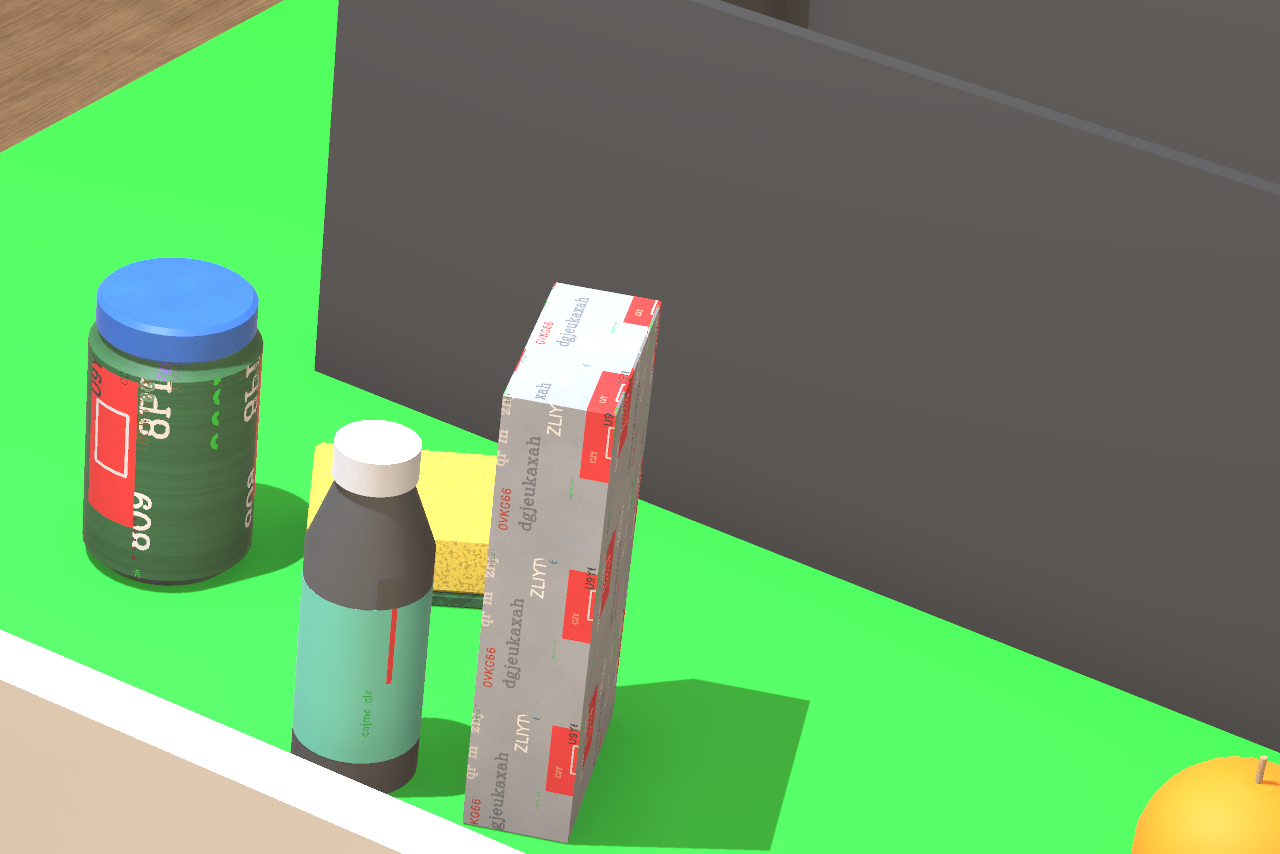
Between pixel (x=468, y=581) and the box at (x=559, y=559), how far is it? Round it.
0.2 m
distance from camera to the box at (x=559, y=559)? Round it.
1.2 m
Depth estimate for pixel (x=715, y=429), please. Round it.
1.5 m
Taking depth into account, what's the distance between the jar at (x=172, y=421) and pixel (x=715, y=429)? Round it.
0.2 m
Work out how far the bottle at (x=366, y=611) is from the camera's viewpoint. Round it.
1.3 m
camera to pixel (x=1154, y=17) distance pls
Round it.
1.7 m
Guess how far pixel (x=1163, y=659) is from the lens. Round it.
1.4 m
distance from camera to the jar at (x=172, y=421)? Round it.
1.4 m
